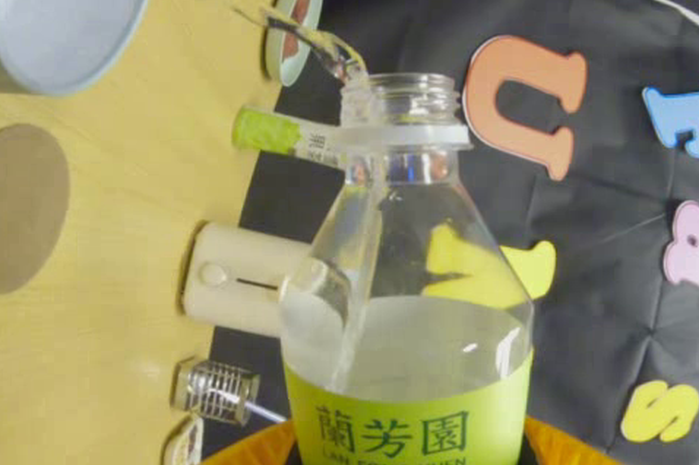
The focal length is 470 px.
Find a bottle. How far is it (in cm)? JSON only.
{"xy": [408, 315], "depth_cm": 9.5}
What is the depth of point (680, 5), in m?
1.08
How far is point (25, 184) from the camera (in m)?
0.18
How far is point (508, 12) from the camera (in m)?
0.95
